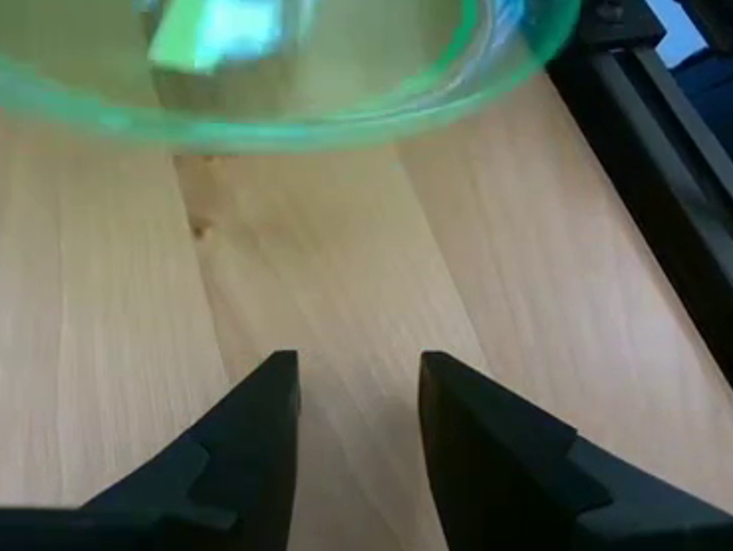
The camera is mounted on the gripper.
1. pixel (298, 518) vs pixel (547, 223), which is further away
pixel (547, 223)
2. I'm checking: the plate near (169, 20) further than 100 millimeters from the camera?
yes
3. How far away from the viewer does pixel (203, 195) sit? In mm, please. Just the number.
122
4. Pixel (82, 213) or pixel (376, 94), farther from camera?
pixel (376, 94)
